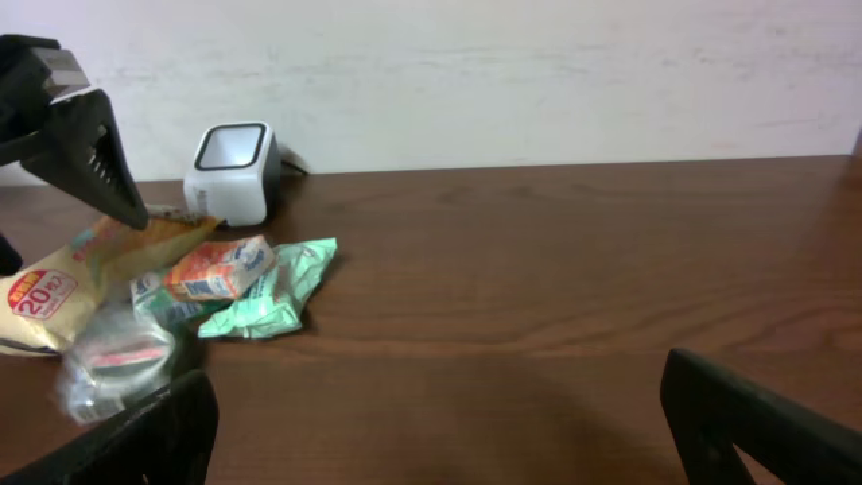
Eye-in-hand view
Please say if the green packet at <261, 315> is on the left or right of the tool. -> Left
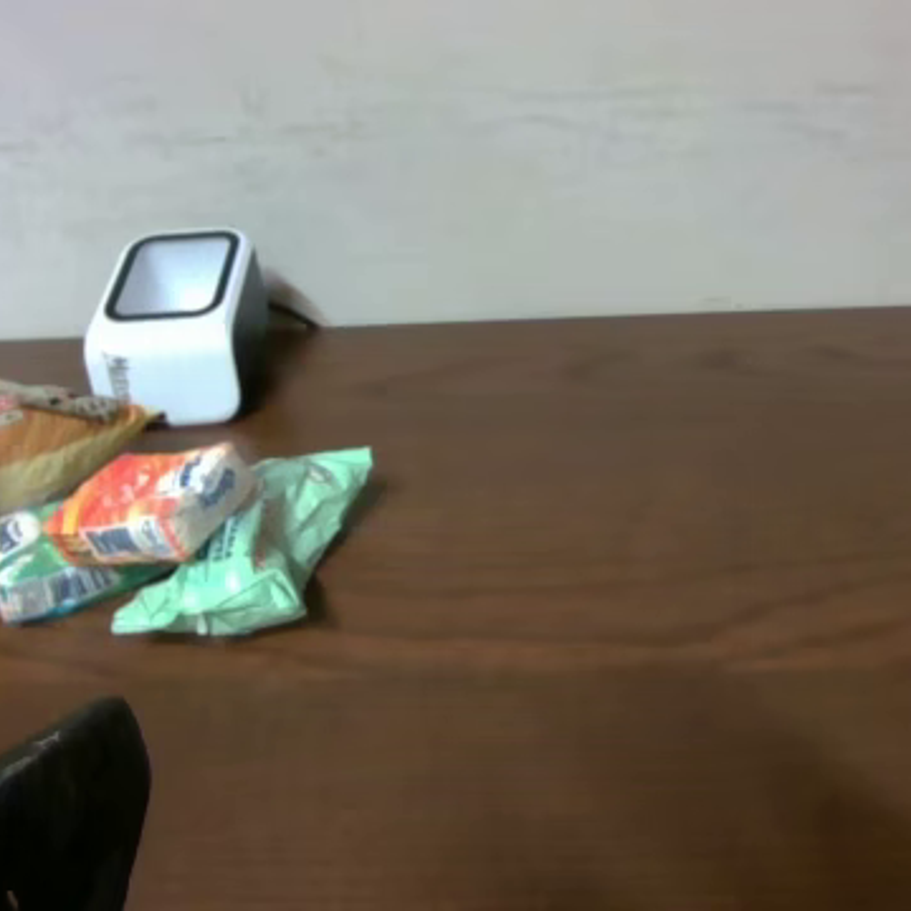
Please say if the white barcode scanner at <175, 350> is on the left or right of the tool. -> Left
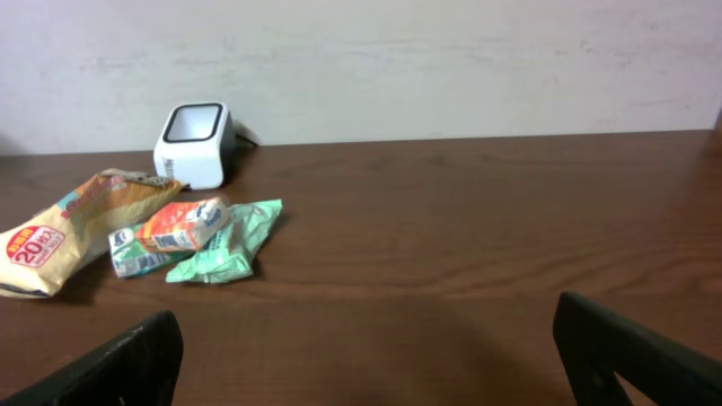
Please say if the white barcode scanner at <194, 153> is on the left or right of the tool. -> Left
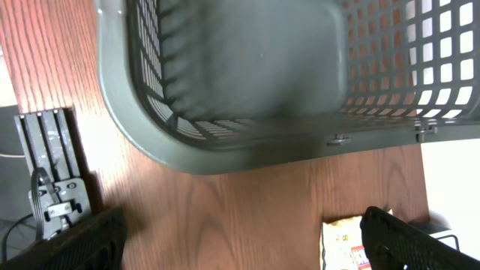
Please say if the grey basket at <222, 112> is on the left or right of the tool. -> Left
